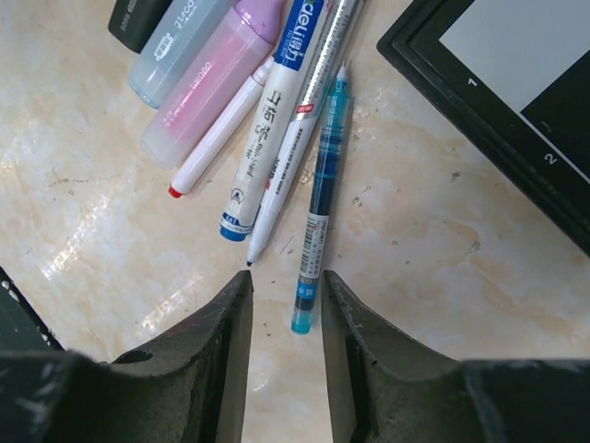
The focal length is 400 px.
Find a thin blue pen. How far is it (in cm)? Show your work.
Position in the image: (331, 138)
Edges: (298, 333), (345, 62)
Size in pixels = √((345 - 298)² + (333 - 62)²) = 275 px
Real size ≈ 12.3 cm
Distance from the camera = focal length · real size / size in pixels = 400 · 12.3 / 275 = 17.9 cm
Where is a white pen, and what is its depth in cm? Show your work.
Position in the image: (233, 114)
Edges: (172, 196), (272, 63)
Size in pixels = √((272 - 172)² + (196 - 63)²) = 166 px
Real size ≈ 8.0 cm
Distance from the camera = focal length · real size / size in pixels = 400 · 8.0 / 166 = 19.3 cm
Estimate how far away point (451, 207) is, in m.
0.162
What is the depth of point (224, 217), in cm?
18.4
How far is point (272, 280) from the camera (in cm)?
19.9
